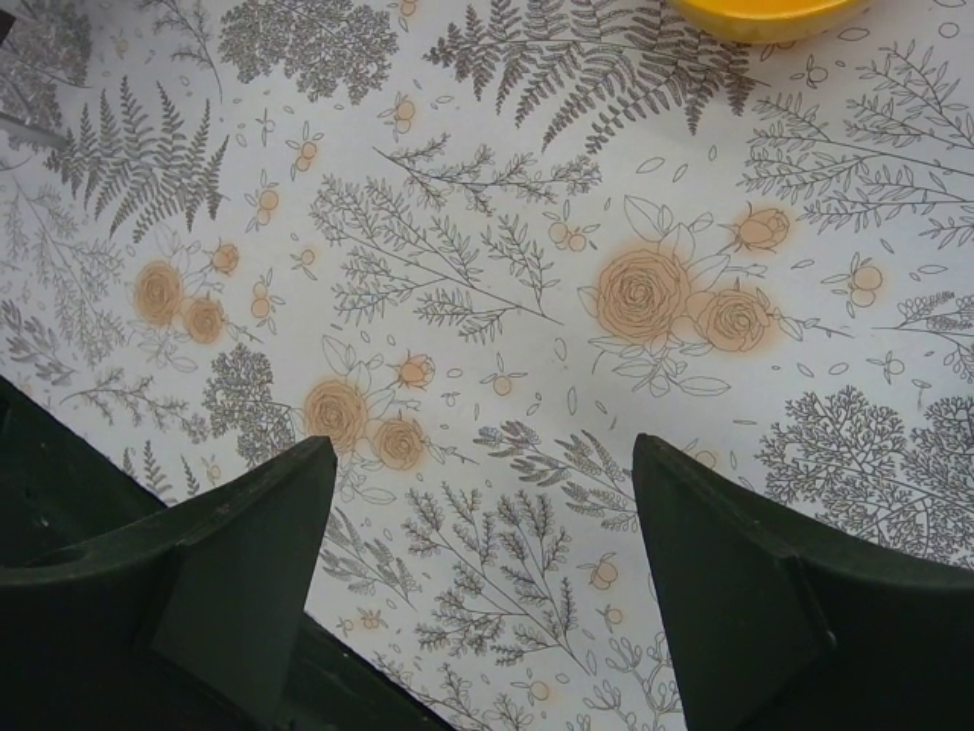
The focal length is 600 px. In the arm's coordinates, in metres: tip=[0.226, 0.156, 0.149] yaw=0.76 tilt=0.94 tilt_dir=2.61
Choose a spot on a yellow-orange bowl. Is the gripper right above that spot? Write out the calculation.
Yellow-orange bowl: pixel (789, 23)
Going straight down, the gripper lands at: (587, 419)
Error right in the image ≈ 0.079 m
Error up in the image ≈ 0.136 m
Image right, in the arm's axes = (cos(yaw), sin(yaw)) = (cos(0.76), sin(0.76)) = (0.725, 0.689)
Image up, in the arm's axes = (-sin(yaw), cos(yaw)) = (-0.689, 0.725)
Move = error right * image right + error up * image up = 0.079 * (0.725, 0.689) + 0.136 * (-0.689, 0.725) = (-0.036, 0.153) m
Goal = tip + move = (0.226, 0.156) + (-0.036, 0.153) = (0.190, 0.309) m
Length of the move = sqrt((-0.036)^2 + 0.153^2) = 0.157 m
Lined up (within 0.02 m)? 0.157 >= 0.02, so no
